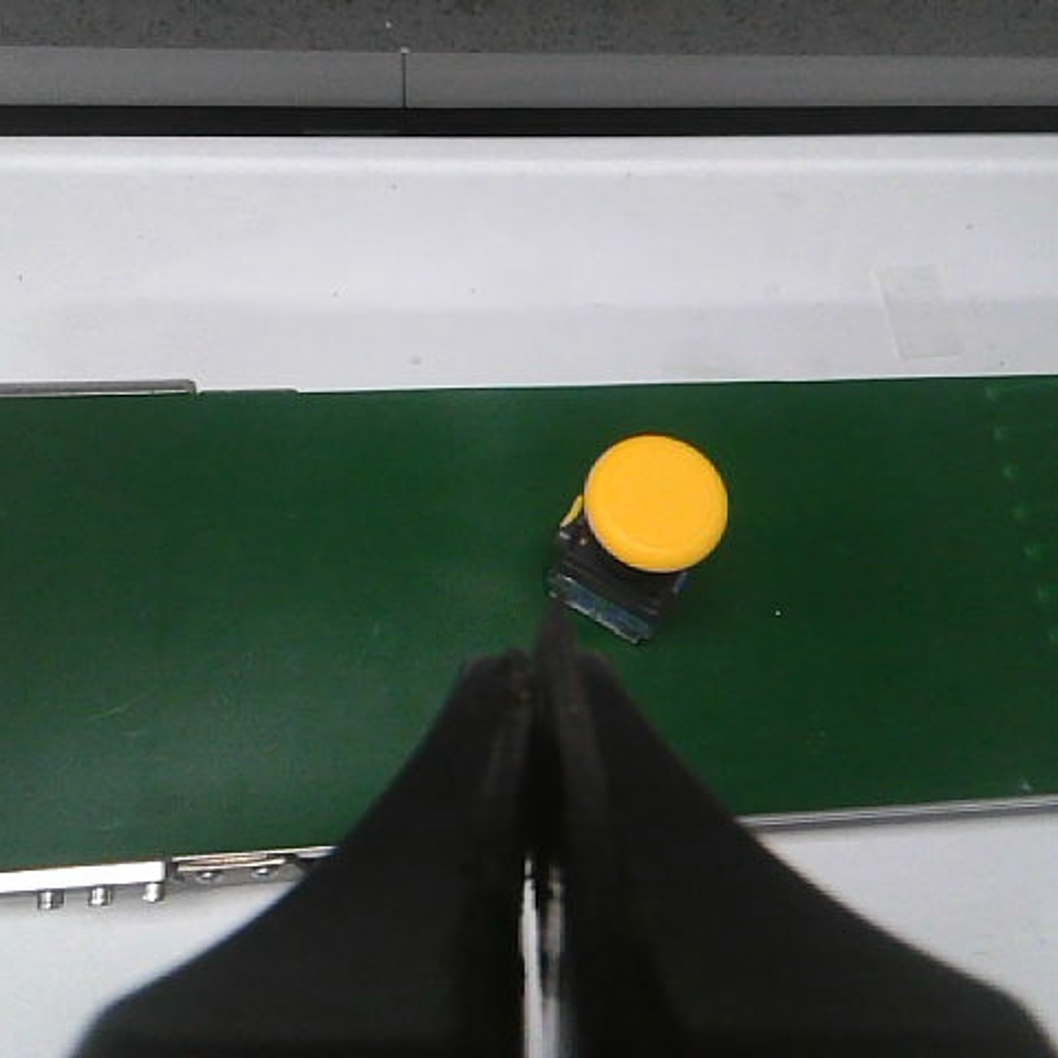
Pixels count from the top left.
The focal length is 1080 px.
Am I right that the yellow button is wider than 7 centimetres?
no
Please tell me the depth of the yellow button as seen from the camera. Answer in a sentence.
It's 29.7 centimetres away.
